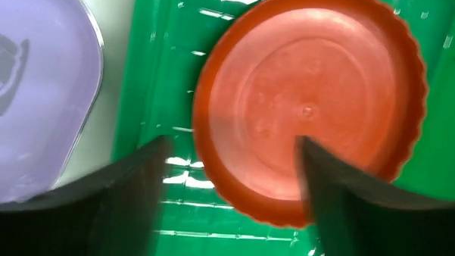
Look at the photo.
- Does the lavender plate at (x=51, y=42) need to be pushed right or left to be horizontally centred in the photo?
- right
- If only the gripper can move, must it move right to line up with the red plate at (x=320, y=63)? (yes/no)
- yes
- Is 0.06 metres of forward travel too little to carry the fingertips to the point where they line up with the red plate at (x=320, y=63)? (yes/no)
- yes
